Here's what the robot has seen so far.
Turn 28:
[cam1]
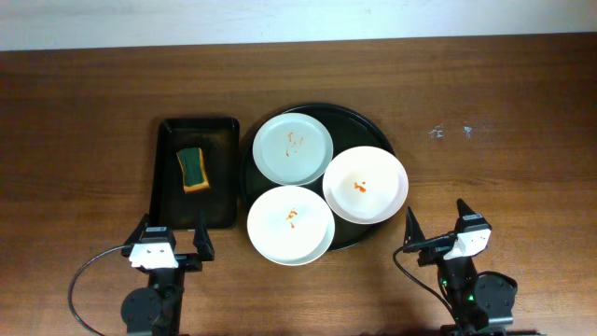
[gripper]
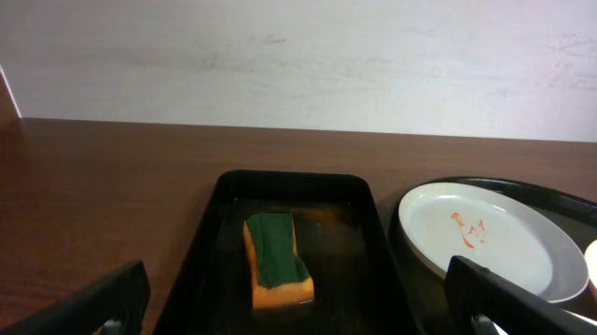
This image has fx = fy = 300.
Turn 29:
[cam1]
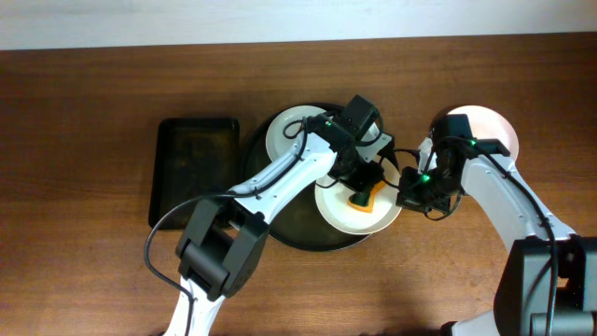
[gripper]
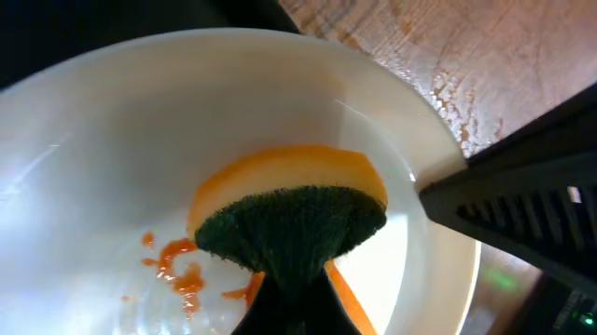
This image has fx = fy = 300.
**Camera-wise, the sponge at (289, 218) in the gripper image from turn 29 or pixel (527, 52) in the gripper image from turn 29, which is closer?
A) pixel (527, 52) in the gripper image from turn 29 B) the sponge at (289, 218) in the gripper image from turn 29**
B

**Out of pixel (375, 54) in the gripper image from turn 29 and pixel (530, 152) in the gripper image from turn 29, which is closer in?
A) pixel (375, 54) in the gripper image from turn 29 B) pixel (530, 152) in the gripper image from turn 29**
B

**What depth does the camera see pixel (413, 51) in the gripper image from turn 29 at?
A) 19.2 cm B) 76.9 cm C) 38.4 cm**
A

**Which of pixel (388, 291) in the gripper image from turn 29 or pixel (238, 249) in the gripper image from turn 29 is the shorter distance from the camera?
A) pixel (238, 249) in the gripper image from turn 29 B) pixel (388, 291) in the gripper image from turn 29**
A

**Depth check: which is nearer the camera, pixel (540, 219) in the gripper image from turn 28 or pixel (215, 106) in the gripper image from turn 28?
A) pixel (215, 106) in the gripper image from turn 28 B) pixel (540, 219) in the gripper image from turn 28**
B

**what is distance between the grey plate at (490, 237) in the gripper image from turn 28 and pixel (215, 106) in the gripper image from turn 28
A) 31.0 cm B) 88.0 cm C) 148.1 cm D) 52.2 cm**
D

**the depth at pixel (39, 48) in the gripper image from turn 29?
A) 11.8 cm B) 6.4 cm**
A

